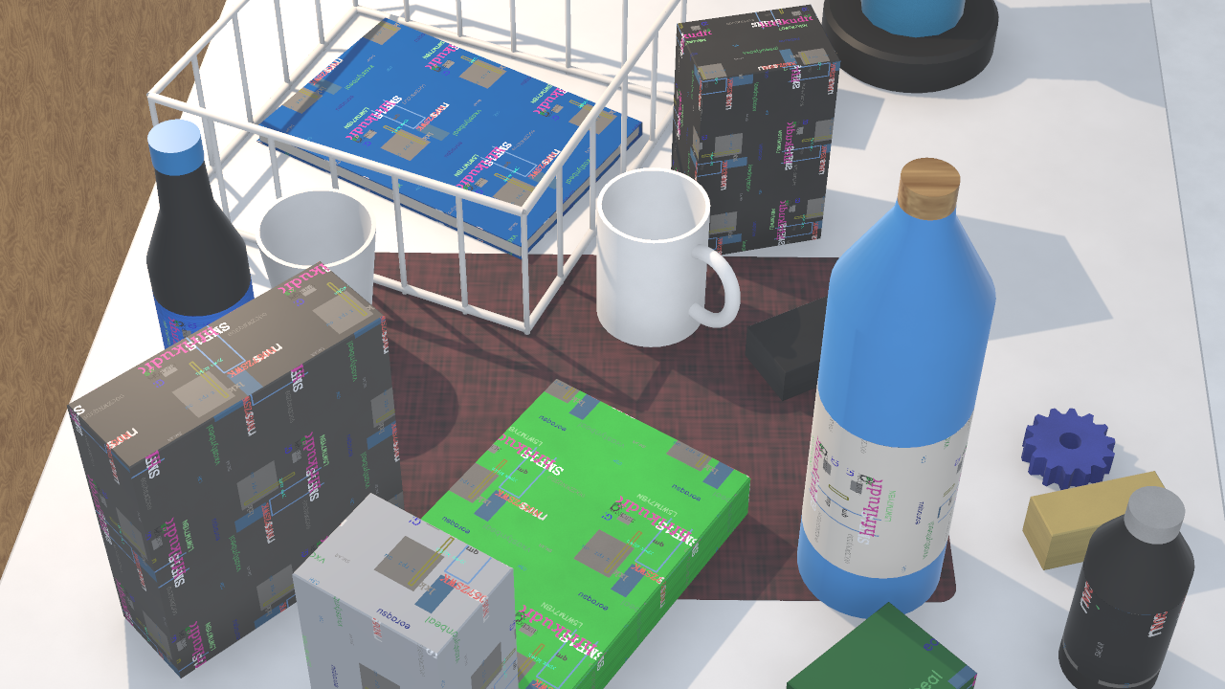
**Question:** How far from the camera would you say the bottle near (895, 401) is in meters? Round it. Number only.
**Answer:** 1.1

**Question:** Tell me the distance from the camera to the box near (756, 123). [meters] Round it. Number only.
**Answer:** 1.4

**Question:** what's the real distance the gear near (1068, 449) to the box near (756, 123)
[meters] Round it. Number only.
**Answer:** 0.3

